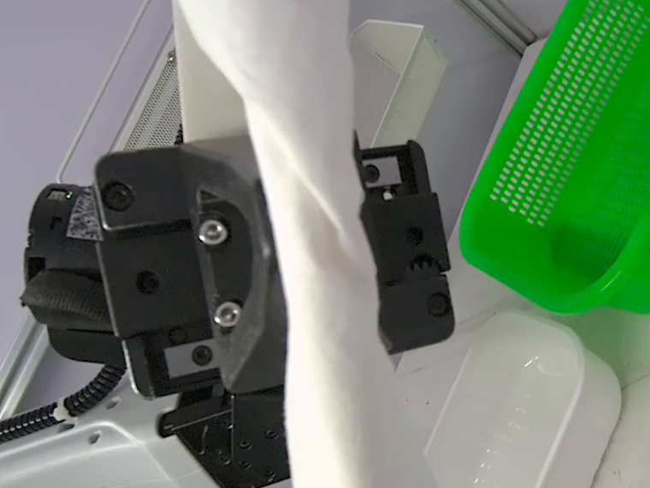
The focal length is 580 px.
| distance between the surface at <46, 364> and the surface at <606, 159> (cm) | 63.9 |
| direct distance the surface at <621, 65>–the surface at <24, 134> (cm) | 63.0 |
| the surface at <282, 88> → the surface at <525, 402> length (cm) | 48.5 |
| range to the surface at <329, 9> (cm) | 10.4 |
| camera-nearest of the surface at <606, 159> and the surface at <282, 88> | surface at <282, 88> |
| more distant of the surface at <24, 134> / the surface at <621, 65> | surface at <24, 134> |
